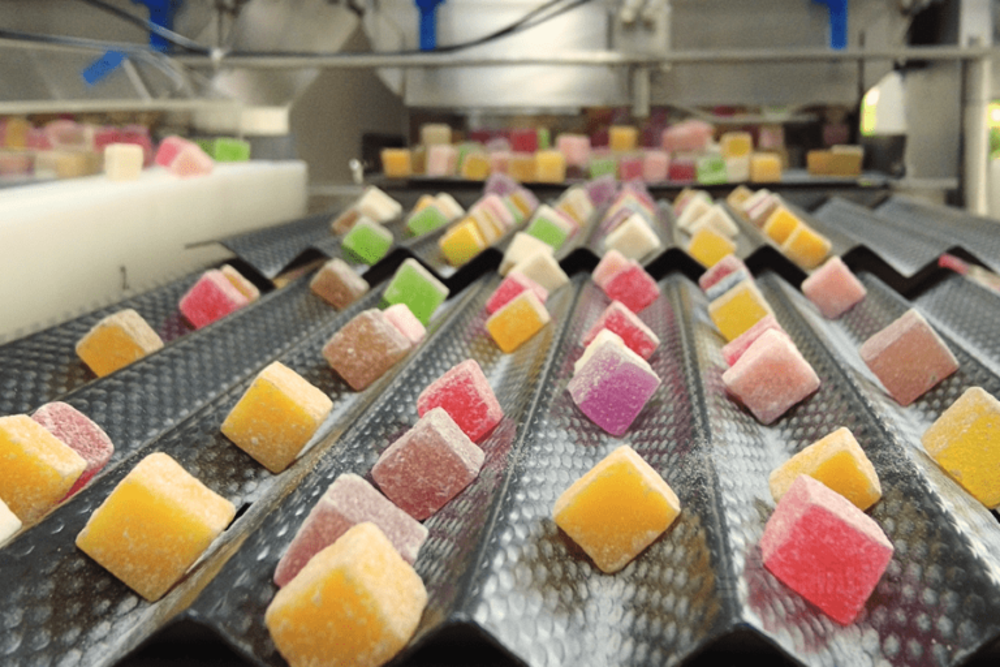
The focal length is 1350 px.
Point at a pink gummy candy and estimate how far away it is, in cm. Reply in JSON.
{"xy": [345, 516], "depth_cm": 23.5}
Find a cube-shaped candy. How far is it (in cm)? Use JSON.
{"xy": [155, 525], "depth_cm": 24.4}
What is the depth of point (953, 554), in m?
0.24
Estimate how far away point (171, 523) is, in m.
0.24
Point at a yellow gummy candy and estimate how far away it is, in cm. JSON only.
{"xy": [616, 510], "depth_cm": 24.4}
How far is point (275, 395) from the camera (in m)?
0.29
